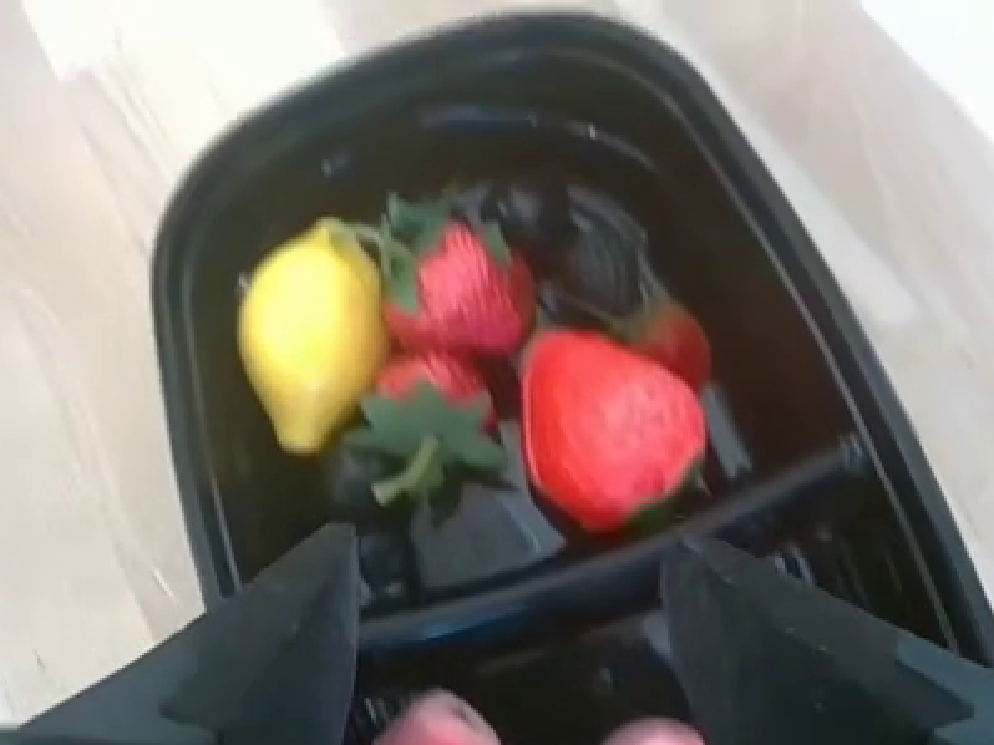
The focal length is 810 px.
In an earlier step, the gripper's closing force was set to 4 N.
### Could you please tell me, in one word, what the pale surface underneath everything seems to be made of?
Wood

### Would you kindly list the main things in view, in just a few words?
Lemon, strawberries, black tray, gripper fingers

### to point at the yellow lemon at (312, 330) how must the gripper move in left right and up down
left 4.3 centimeters and up 1.0 centimeters

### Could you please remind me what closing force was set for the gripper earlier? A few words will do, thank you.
It was 4 N

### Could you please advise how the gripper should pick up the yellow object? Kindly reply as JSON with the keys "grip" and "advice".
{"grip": "gentle", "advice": "Close around its widest part and lift straight up, avoiding the items next to it."}

